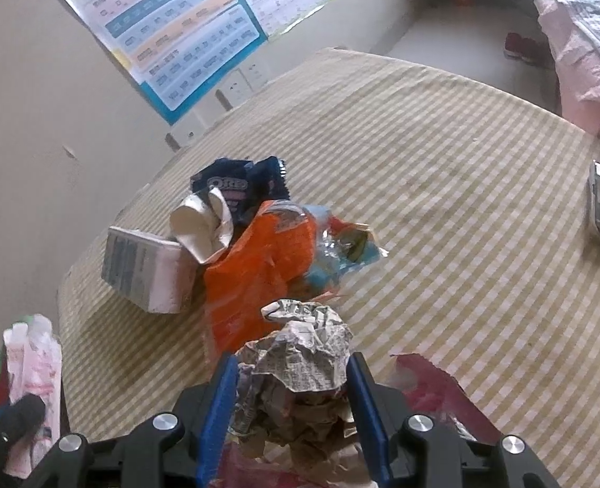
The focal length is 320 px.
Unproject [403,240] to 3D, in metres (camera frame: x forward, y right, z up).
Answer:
(0.205, 0.068, 0.003)

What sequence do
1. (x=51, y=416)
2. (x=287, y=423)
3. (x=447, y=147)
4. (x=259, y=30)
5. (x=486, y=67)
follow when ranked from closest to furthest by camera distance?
(x=287, y=423) → (x=51, y=416) → (x=447, y=147) → (x=259, y=30) → (x=486, y=67)

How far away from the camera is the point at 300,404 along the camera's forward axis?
103mm

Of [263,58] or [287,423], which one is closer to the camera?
[287,423]

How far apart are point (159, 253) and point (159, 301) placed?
34mm

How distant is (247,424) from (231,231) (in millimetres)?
147

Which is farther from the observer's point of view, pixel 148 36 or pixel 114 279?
pixel 148 36

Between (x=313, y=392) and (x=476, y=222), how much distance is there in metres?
0.157

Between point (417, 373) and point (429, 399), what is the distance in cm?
1.6

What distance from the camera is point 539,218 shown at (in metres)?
0.173

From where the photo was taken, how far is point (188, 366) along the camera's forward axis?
0.212 m

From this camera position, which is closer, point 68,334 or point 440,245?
point 440,245

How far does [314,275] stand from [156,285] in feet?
0.384

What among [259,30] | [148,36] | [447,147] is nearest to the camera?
[447,147]

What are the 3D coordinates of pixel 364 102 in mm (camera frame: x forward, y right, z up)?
(312, 67, 149)

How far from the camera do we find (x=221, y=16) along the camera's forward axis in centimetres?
65.4

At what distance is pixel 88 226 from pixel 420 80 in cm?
62.2

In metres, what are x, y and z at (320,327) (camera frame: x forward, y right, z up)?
(0.118, 0.008, -0.031)

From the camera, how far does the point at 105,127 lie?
1.739 ft

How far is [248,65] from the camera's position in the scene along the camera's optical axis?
0.769m

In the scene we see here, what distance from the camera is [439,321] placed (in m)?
0.166

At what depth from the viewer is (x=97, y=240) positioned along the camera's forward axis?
1.256ft

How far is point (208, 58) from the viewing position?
2.202ft
